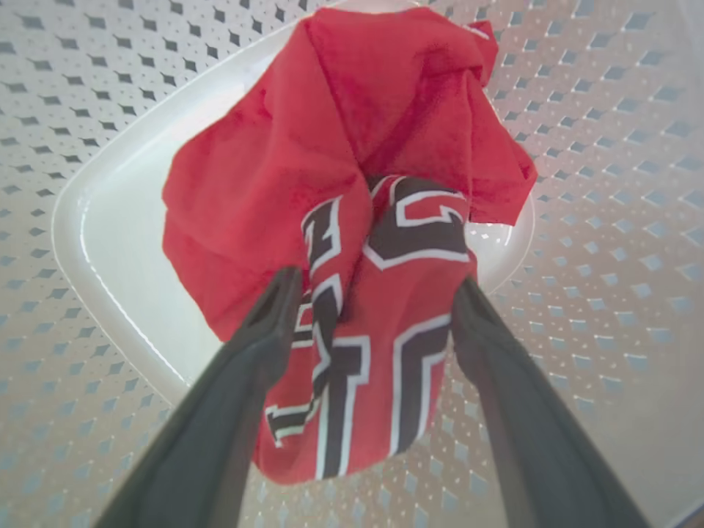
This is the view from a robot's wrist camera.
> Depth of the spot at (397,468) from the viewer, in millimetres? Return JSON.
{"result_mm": 164}
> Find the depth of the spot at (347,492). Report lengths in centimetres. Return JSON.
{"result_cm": 16.9}
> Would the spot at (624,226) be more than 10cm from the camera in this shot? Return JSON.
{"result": true}
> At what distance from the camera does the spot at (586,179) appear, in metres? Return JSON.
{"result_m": 0.181}
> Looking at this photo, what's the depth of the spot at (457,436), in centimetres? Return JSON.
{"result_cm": 15.9}
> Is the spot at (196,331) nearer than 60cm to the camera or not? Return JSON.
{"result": true}
